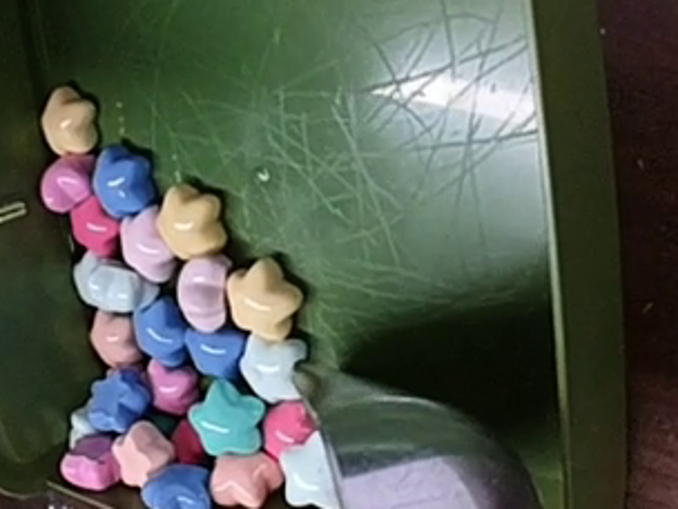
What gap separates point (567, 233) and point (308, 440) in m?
0.114

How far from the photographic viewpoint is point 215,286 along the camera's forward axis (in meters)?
0.218

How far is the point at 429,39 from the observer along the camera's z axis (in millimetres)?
165

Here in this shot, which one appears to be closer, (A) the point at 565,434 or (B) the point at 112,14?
(A) the point at 565,434

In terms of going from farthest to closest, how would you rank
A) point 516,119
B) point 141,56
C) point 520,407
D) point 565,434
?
point 141,56 > point 520,407 > point 516,119 > point 565,434

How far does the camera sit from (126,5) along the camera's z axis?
216 millimetres

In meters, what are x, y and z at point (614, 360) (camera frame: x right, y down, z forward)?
(0.055, 0.022, 0.145)

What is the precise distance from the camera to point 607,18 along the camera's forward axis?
194 mm

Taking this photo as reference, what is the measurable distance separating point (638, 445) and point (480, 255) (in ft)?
0.208

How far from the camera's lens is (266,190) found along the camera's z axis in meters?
0.207

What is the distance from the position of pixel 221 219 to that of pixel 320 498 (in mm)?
85

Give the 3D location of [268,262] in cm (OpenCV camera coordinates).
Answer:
(-2.0, 0.2, 21.2)

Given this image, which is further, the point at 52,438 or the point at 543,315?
the point at 52,438

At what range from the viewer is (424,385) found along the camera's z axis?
196 millimetres

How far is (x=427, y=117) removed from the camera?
6.76 inches

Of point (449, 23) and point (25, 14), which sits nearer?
point (449, 23)

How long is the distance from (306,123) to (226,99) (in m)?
0.028

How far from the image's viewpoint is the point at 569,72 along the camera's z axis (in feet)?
0.385

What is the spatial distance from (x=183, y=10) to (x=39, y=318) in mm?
116

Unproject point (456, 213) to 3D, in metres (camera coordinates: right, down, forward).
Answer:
(0.027, -0.010, 0.175)

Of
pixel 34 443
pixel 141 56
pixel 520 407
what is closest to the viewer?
pixel 520 407

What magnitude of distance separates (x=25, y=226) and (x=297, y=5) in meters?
0.123

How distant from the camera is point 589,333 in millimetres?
129
